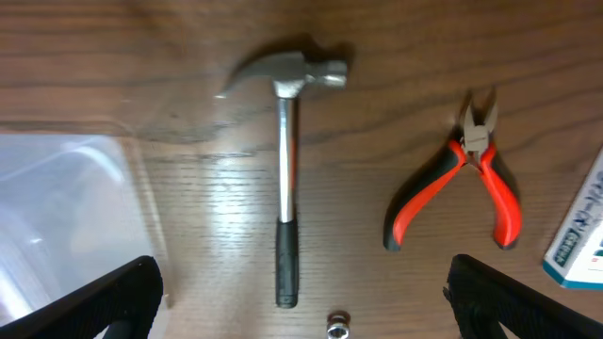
Counting items across the picture from one side, which side, right or left, should you count from for the pliers at (469, 149) to be counted after the hammer at (285, 67)?
=> left
Does moving the pliers at (469, 149) to the image centre require decreasing its x-coordinate?
=> yes
If a loop walks image rows from top to bottom, which of the pliers at (469, 149) or the hammer at (285, 67) does it hit last?
=> the pliers
Ranking the objects by how close they appear to the image's bottom edge, closest first, does the hammer at (285, 67) rank above the pliers at (469, 149)?
=> no
